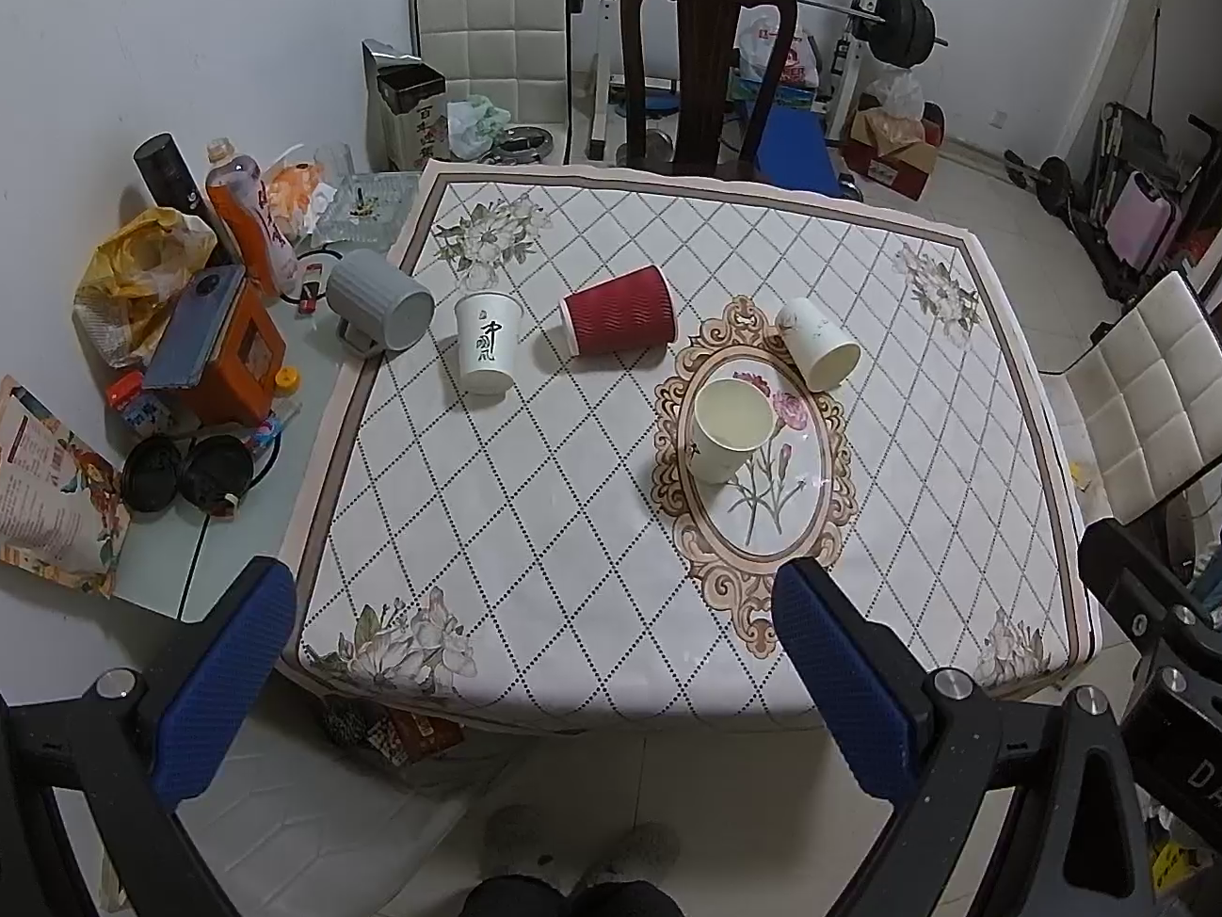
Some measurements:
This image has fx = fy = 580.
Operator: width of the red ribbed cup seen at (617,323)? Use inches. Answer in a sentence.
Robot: Edge to edge, the red ribbed cup seen at (617,323) spans 3.0 in.
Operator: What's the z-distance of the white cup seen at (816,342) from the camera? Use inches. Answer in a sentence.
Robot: Along the camera's viewing axis, the white cup seen at (816,342) is 21.8 in out.
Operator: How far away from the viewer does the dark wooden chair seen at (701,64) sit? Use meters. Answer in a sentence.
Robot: The camera sees the dark wooden chair seen at (701,64) at a depth of 1.157 m.
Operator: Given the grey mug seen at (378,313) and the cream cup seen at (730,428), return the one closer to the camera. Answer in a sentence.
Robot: In this photo, of the grey mug seen at (378,313) and the cream cup seen at (730,428), the one closer to the camera is the cream cup.
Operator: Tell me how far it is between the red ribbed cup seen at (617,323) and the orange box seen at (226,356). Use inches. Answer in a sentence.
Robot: A string stretched from the red ribbed cup seen at (617,323) to the orange box seen at (226,356) would measure 15.6 in.
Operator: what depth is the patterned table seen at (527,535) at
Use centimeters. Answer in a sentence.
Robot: The z-distance from the camera to the patterned table seen at (527,535) is 51.6 cm.
